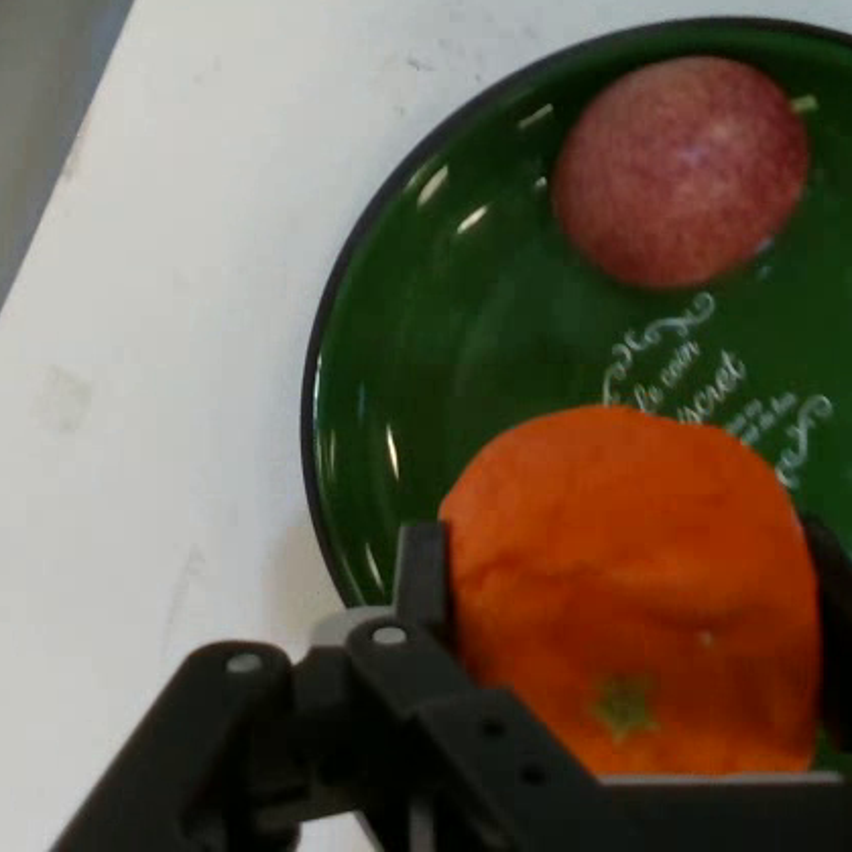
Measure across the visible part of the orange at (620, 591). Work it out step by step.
Physical size ≈ 4.5 cm
Endpoints: (452, 591), (818, 591)
Size in the image = 818 - 452 = 366 px
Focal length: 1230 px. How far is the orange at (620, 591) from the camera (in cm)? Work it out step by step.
Depth = focal length * physical size / size in the image = 1230 * 4.5 / 366 = 15.1 cm
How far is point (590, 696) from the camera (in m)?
0.149
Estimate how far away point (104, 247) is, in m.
0.427
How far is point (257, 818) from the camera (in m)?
0.131
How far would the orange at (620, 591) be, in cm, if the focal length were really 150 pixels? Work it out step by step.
Depth = focal length * physical size / size in the image = 150 * 4.5 / 366 = 1.8 cm
